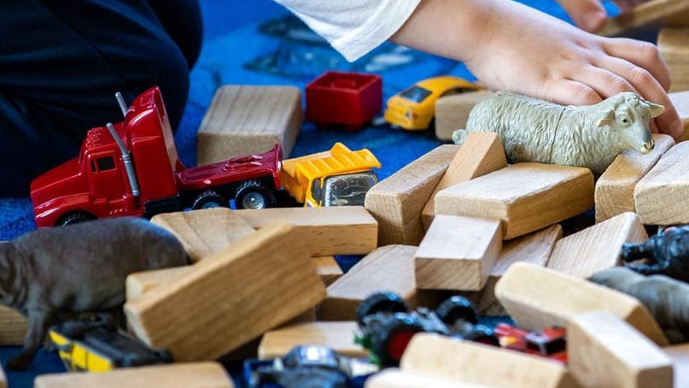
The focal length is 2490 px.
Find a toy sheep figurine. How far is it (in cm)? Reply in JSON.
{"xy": [566, 128], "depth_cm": 114.0}
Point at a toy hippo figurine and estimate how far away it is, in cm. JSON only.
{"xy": [61, 272], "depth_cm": 102.5}
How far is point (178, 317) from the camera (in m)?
1.003
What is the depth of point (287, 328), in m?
1.028
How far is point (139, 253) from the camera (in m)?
1.035
